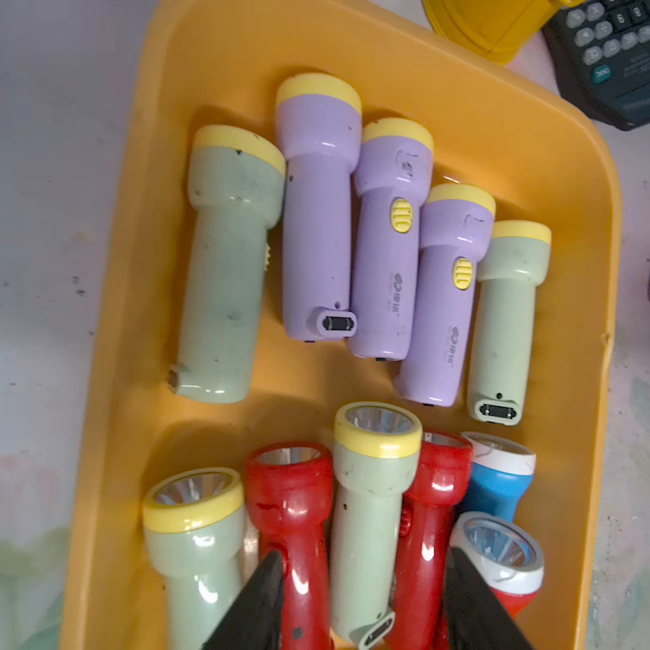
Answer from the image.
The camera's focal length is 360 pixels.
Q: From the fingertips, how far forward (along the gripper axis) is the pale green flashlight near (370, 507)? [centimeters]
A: 7 cm
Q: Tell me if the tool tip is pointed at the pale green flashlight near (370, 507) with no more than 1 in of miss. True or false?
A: false
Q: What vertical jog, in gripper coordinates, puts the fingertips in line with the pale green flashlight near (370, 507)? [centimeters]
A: 6 cm down
